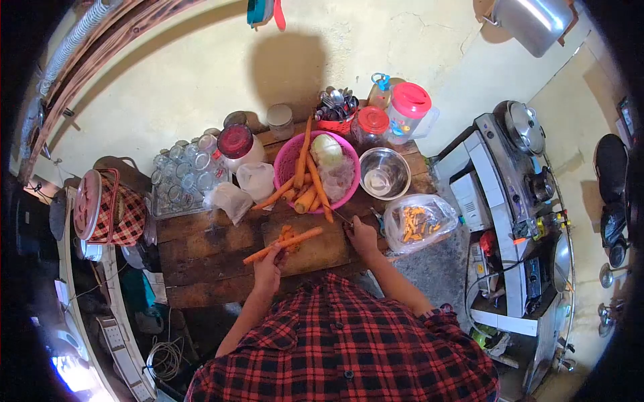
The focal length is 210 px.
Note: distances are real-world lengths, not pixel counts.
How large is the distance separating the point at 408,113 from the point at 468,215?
52.65 inches

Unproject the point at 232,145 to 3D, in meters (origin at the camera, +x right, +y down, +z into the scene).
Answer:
(-0.250, -0.134, 0.502)

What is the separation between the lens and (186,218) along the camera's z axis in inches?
25.50

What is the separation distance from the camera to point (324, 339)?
0.21 metres

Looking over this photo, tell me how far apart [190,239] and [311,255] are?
0.44 metres

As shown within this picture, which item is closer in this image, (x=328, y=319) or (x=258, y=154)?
(x=328, y=319)

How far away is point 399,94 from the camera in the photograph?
533mm

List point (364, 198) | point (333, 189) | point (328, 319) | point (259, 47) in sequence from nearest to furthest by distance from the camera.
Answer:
point (328, 319), point (259, 47), point (333, 189), point (364, 198)

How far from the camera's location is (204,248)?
23.94 inches

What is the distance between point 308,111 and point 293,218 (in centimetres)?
38.1

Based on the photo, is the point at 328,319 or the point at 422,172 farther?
the point at 422,172

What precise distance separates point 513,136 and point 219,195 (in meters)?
1.52

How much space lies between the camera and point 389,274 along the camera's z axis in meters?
0.48

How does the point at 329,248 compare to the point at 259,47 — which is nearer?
the point at 259,47

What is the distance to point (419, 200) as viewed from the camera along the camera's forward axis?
0.63 m

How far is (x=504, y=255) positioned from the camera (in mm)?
929

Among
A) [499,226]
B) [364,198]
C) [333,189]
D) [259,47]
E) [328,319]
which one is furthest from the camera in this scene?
[499,226]

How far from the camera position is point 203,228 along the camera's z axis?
0.63 m

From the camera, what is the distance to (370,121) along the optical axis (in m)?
0.63

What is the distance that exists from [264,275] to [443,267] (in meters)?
1.51

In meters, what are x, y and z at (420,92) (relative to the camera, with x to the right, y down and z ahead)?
(0.300, -0.329, 0.548)

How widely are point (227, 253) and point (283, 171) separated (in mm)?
337

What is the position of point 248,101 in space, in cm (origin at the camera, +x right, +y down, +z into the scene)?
(-25.0, -30.3, 57.8)
